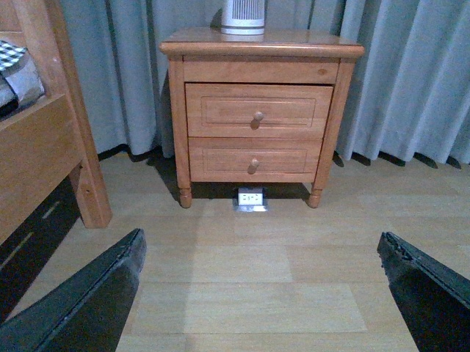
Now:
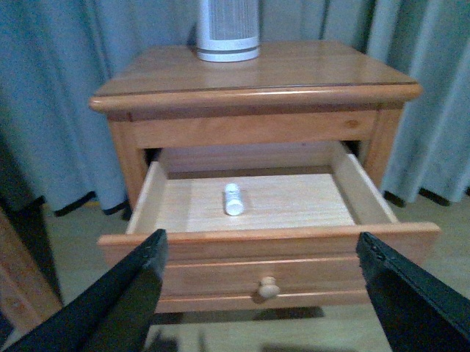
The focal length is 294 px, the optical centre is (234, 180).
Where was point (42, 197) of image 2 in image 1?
hidden
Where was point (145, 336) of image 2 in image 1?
on the gripper
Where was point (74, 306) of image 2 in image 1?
on the gripper
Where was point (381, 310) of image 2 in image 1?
on the gripper
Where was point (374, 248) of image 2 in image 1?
on the gripper
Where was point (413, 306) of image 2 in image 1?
on the gripper
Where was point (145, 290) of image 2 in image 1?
on the gripper
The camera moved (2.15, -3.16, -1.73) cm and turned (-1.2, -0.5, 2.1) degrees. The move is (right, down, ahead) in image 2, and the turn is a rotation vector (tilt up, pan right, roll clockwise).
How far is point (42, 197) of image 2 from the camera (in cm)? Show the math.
Same point in image 1: hidden, so can't triangulate
Estimated depth ~ 98.4 cm
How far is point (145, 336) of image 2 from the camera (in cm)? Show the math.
Same point in image 1: it moves with the camera, so can't triangulate
Estimated depth ~ 8.6 cm
